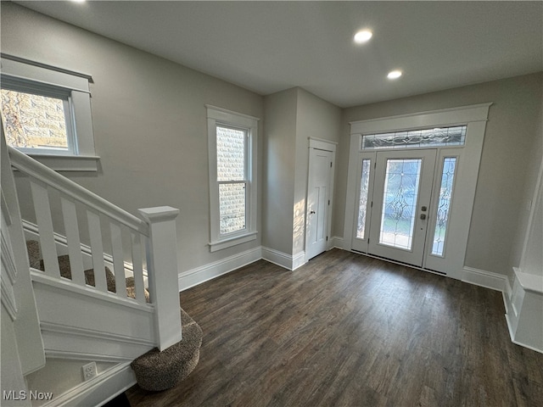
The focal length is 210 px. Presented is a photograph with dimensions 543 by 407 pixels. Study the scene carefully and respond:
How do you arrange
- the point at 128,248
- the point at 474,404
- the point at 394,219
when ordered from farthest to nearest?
the point at 394,219, the point at 128,248, the point at 474,404

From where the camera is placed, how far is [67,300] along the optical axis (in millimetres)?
1258

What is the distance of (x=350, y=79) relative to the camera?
111 inches

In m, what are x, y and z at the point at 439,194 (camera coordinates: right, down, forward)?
(2.57, -0.14, 3.23)

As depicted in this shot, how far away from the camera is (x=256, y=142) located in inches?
136

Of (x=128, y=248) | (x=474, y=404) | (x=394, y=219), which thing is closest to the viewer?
(x=474, y=404)

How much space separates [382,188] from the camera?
12.3 feet

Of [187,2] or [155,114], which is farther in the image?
[155,114]

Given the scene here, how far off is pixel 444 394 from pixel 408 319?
2.71ft

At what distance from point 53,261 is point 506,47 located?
13.3 feet

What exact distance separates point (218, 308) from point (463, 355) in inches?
93.4

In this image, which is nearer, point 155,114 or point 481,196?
point 155,114

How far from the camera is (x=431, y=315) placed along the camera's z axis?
92.7 inches

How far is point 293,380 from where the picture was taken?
1617 mm

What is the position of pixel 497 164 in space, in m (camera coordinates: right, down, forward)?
(2.99, -0.52, 2.80)

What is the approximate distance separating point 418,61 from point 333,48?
3.29 feet

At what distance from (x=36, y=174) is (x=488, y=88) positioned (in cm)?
463

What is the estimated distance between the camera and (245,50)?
2197 mm

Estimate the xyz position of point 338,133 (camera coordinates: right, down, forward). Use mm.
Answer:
(1312, -1362, 4113)

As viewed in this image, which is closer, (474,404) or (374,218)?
(474,404)

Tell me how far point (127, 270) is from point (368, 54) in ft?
11.4

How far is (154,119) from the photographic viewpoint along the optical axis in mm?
2383

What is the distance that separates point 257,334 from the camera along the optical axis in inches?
81.4
